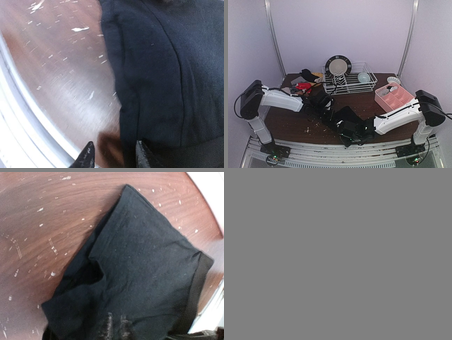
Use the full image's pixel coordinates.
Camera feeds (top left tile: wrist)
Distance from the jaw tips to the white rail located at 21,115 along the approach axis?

Around 2.8 centimeters forward.

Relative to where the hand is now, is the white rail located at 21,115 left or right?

Left for the white rail located at 21,115.

